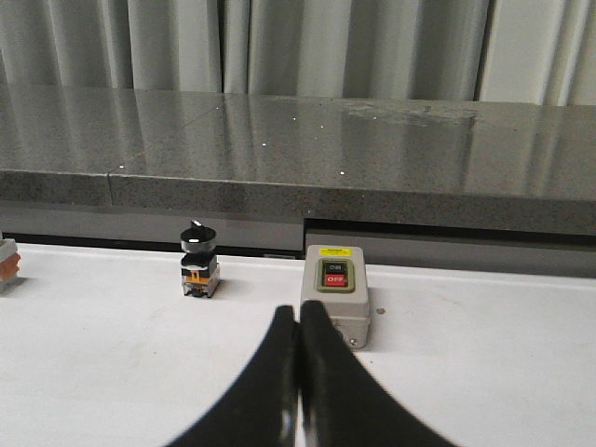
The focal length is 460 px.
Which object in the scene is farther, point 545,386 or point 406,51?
point 406,51

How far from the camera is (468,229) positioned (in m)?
0.512

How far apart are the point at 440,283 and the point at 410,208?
0.089 meters

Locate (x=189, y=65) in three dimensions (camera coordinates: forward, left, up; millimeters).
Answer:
(1079, 247, 344)

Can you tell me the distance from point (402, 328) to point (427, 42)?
0.806 meters

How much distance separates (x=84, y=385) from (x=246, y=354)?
0.413 ft

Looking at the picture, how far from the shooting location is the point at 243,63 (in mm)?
1062

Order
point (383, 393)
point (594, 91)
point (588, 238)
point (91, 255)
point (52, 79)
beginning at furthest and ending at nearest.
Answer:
point (52, 79)
point (594, 91)
point (91, 255)
point (588, 238)
point (383, 393)

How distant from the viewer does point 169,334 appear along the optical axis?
1.349 feet

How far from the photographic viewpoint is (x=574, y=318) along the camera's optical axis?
44.8 cm

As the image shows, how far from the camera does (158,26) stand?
1074mm

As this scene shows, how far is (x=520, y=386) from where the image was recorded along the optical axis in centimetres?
36.2

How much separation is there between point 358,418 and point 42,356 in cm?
39.5

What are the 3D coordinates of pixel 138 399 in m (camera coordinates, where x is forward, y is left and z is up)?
(0.344, 0.116, -0.138)

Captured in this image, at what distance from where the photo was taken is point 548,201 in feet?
1.550

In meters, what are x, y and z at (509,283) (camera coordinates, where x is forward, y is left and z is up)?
(0.503, -0.234, -0.077)

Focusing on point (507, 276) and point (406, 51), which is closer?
point (507, 276)

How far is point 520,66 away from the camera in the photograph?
3.275 feet

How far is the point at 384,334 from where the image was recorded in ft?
1.368

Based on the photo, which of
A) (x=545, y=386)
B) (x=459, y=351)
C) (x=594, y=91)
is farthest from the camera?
(x=594, y=91)

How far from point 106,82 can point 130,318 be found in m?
0.885

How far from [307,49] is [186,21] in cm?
28.2

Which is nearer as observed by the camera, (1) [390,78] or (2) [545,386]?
(2) [545,386]
